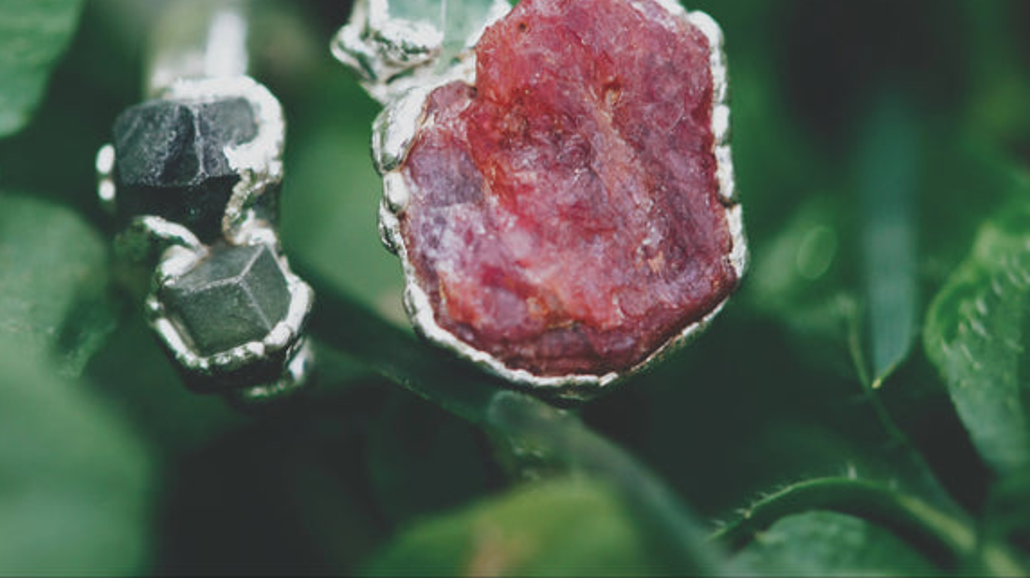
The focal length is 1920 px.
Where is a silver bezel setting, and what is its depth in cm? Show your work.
Position in the image: (409, 123)
Opposite edges: (352, 15), (701, 328)
Size in pixels = √((701 - 352)² + (328 - 15)²) = 469 px
Actual size ≈ 2.2 cm
Depth = focal length × actual size / size in pixels = 1920 × 2.2 / 469 = 9.0 cm
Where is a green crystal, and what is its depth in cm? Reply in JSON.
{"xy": [229, 298], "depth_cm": 8.6}
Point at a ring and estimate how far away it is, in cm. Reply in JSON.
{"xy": [551, 166], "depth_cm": 8.6}
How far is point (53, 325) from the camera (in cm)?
8.7
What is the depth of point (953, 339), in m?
0.088
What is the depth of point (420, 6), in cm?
9.3
